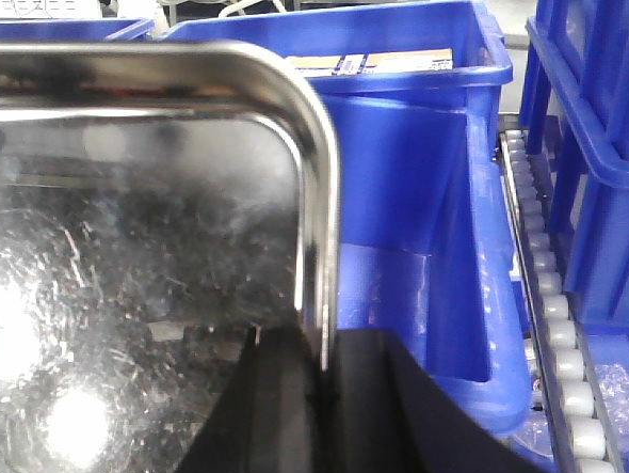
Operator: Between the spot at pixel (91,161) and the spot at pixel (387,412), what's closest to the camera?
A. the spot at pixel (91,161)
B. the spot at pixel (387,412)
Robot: B
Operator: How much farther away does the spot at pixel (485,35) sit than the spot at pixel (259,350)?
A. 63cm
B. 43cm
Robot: B
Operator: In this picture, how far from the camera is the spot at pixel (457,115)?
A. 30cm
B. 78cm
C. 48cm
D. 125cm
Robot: C
